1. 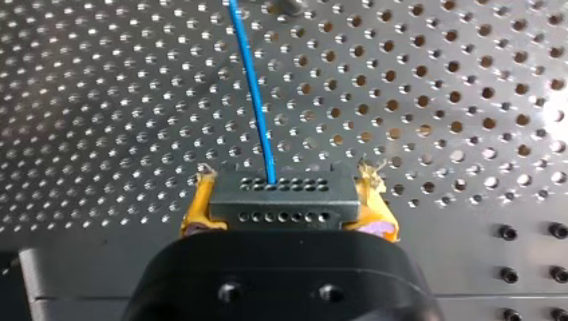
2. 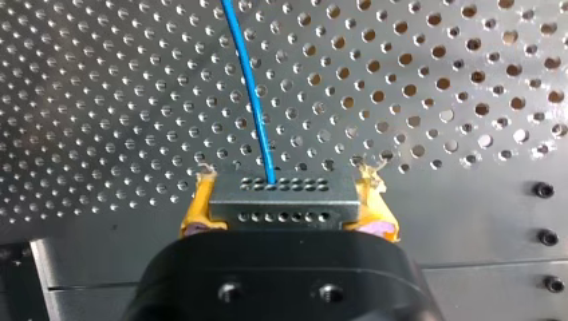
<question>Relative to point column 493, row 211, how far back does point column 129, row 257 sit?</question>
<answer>3.7 inches.</answer>
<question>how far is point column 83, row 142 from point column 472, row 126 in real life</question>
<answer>11.9 inches.</answer>
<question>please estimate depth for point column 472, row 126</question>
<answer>9.9 inches.</answer>
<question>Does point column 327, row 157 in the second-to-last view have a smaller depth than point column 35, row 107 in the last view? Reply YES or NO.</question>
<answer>YES.</answer>
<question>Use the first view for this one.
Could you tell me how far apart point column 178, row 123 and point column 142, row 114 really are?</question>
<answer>1.3 inches.</answer>
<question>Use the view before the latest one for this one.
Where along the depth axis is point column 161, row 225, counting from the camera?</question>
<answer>13.5 inches.</answer>
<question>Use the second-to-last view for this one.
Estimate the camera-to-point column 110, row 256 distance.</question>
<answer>14.2 inches.</answer>
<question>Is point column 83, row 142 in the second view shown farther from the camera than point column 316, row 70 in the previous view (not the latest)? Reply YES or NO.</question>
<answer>YES.</answer>
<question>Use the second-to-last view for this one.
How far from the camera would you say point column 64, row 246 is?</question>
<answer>14.7 inches.</answer>
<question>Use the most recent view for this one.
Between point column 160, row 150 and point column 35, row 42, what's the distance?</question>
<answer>5.8 inches.</answer>
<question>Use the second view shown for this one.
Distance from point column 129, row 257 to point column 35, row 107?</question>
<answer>6.1 inches.</answer>
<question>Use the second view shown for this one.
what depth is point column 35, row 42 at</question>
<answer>13.5 inches.</answer>
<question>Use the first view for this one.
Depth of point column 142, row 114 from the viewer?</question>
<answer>13.1 inches.</answer>
